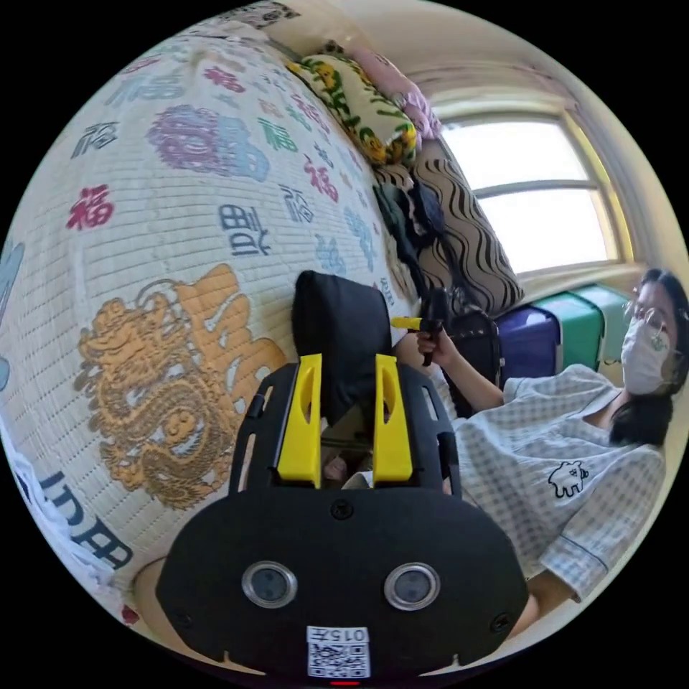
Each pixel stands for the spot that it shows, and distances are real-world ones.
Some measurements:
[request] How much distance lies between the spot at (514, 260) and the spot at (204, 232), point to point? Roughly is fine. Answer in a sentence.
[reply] The straight-line distance between the spot at (514, 260) and the spot at (204, 232) is 1.97 m.
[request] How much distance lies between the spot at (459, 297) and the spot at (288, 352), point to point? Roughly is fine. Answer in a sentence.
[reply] The straight-line distance between the spot at (459, 297) and the spot at (288, 352) is 1.18 m.
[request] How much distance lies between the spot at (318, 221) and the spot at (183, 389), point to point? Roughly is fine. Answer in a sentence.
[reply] The straight-line distance between the spot at (318, 221) and the spot at (183, 389) is 0.34 m.
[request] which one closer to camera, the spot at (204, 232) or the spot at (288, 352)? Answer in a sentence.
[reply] Checking the spot at (204, 232) against the spot at (288, 352), the one with less depth is the spot at (204, 232).
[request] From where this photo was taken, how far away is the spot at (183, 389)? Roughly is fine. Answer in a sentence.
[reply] The z-distance from the camera to the spot at (183, 389) is 0.13 m.
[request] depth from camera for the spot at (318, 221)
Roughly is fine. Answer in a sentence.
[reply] The photo places the spot at (318, 221) at a depth of 0.32 m.
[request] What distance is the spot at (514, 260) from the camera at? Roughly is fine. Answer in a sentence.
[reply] From where the picture was taken, the spot at (514, 260) is about 1.22 m away.
